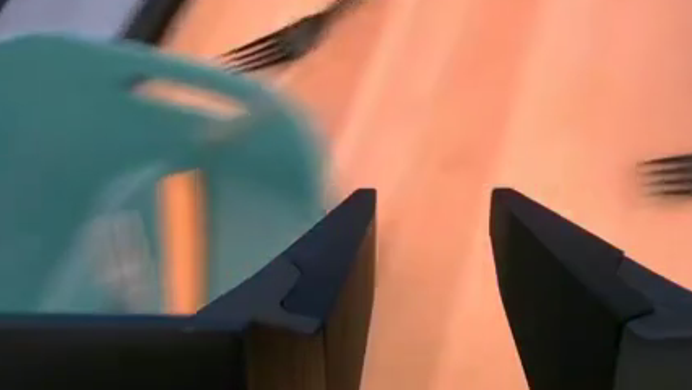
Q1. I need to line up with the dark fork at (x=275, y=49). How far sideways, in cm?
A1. 8.2 centimeters to the left

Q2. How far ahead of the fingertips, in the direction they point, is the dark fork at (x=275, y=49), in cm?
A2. 24.5 centimeters

